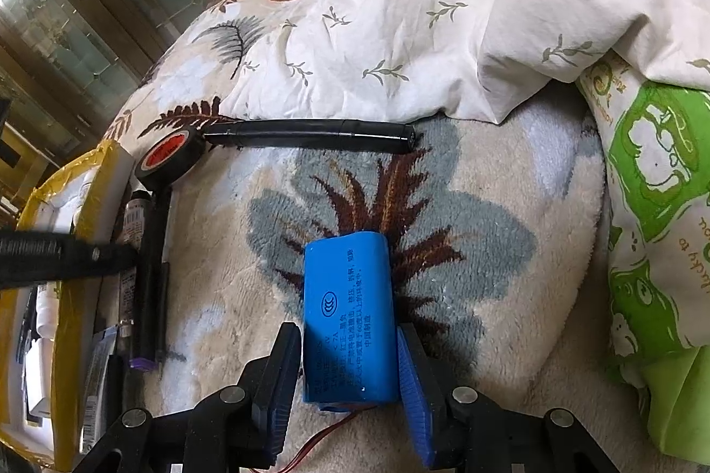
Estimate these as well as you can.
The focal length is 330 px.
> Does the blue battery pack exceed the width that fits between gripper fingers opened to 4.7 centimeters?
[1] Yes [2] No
2
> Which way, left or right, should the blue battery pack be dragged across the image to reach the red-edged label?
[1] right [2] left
2
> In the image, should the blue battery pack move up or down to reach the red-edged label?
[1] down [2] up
2
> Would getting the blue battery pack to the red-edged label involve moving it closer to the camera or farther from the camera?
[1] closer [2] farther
2
